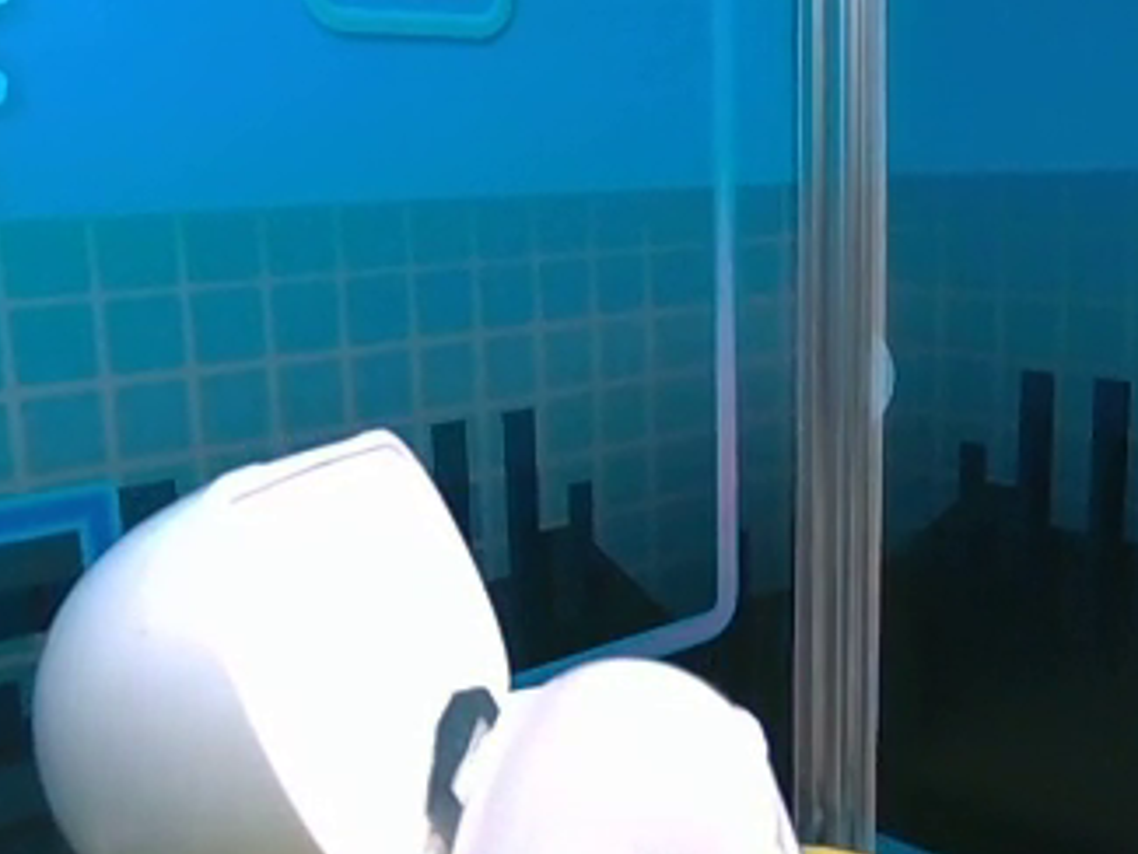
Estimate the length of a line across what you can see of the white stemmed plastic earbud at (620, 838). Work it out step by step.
Actual span ≈ 1.5 cm
Edges: (456, 838), (775, 838)
Span in the image = 775 − 456 = 319 px
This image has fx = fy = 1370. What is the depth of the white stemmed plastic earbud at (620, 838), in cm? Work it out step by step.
Distance from the camera = focal length × actual span ÷ span in the image = 1370 × 1.5 ÷ 319 = 6.4 cm
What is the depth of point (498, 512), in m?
0.692
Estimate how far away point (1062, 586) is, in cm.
74.6
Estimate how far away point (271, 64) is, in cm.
58.4
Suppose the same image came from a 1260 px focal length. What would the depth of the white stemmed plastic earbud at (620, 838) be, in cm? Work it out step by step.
Distance from the camera = focal length × actual span ÷ span in the image = 1260 × 1.5 ÷ 319 = 5.9 cm
